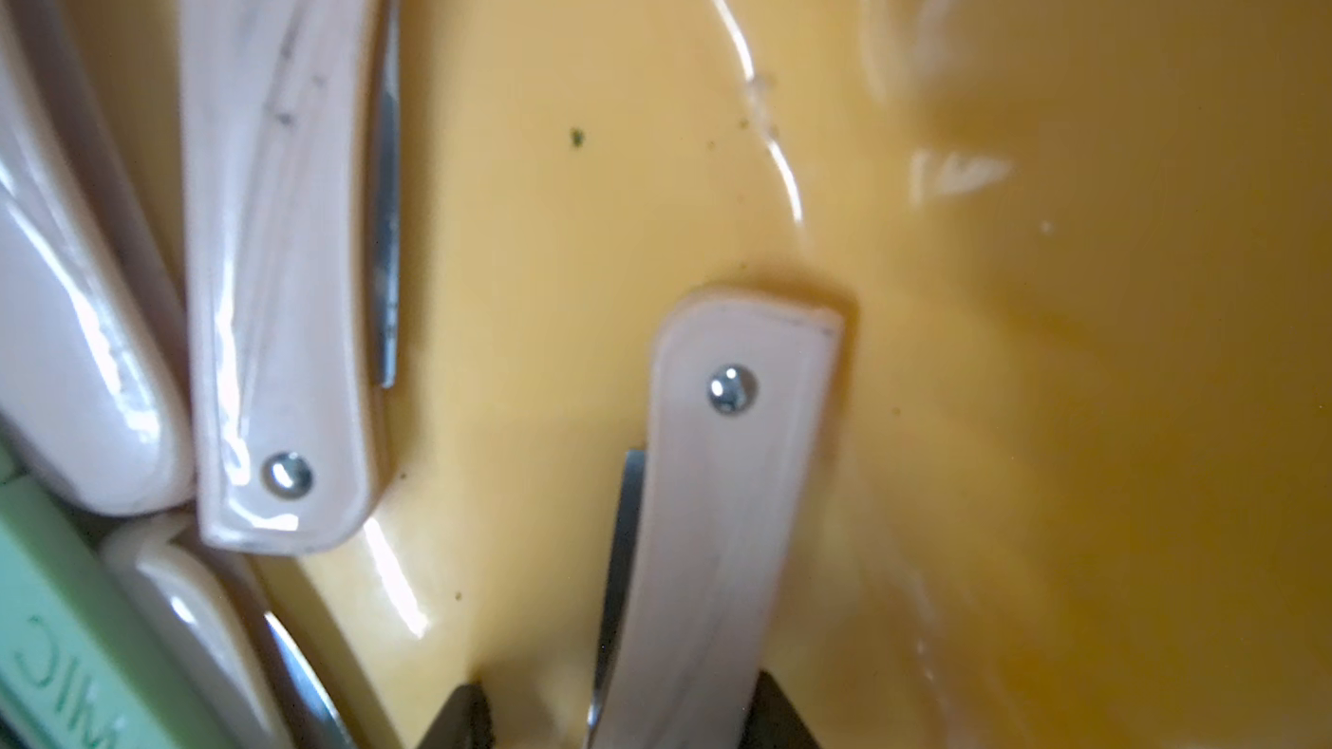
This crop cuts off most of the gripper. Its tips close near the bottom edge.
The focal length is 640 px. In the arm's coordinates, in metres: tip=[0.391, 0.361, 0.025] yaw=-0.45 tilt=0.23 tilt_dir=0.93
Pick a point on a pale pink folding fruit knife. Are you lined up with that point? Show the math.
Pale pink folding fruit knife: at (697, 585)
Where the gripper would land: (608, 719)
Gap right in the image ≈ 0.011 m
Gap up in the image ≈ 0.026 m
Image right, in the arm's axes = (cos(yaw), sin(yaw)) = (cos(-0.45), sin(-0.45)) = (0.900, -0.435)
Image up, in the arm's axes = (-sin(yaw), cos(yaw)) = (0.435, 0.900)
Move = gap right × image right + gap up × image up = 0.011 × (0.900, -0.435) + 0.026 × (0.435, 0.900) = (0.021, 0.019) m
Goal = tip + move = (0.391, 0.361) + (0.021, 0.019) = (0.412, 0.380) m
Distance to move = √(0.021² + 0.019²) = 0.028 m
Lined up (within 0.02 m)? 0.028 ≥ 0.02, so no
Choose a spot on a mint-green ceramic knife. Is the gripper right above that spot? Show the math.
Mint-green ceramic knife: at (96, 662)
Where the gripper would land: (608, 719)
Gap right in the image ≈ -0.062 m
Gap up in the image ≈ 0.019 m
Image right, in the arm's axes = (cos(yaw), sin(yaw)) = (cos(-0.45), sin(-0.45)) = (0.900, -0.435)
Image up, in the arm's axes = (-sin(yaw), cos(yaw)) = (0.435, 0.900)
Move = gap right × image right + gap up × image up = -0.062 × (0.900, -0.435) + 0.019 × (0.435, 0.900) = (-0.048, 0.044) m
Goal = tip + move = (0.391, 0.361) + (-0.048, 0.044) = (0.343, 0.405) m
Distance to move = √((-0.048)² + 0.044²) = 0.065 m
Lined up (within 0.02 m)? 0.065 ≥ 0.02, so no
